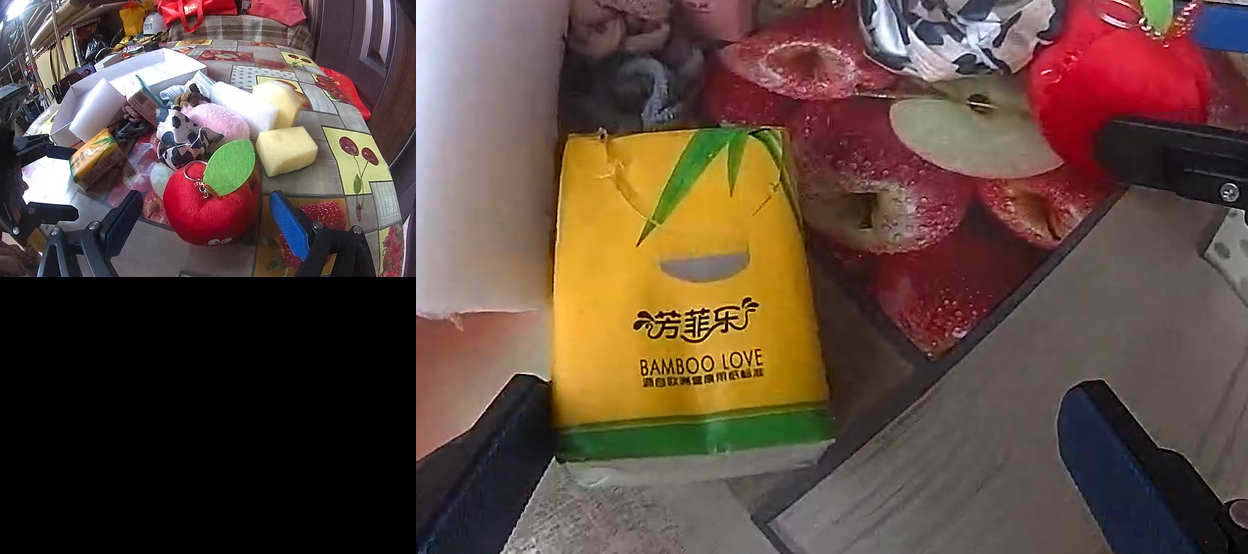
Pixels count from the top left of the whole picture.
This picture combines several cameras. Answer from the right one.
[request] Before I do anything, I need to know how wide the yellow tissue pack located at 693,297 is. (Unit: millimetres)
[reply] 51 mm
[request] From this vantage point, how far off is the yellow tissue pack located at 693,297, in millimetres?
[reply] 113 mm
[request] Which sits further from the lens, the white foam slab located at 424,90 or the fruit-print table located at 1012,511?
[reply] The fruit-print table
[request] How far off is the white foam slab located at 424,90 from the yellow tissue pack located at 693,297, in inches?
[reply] 2.6 in
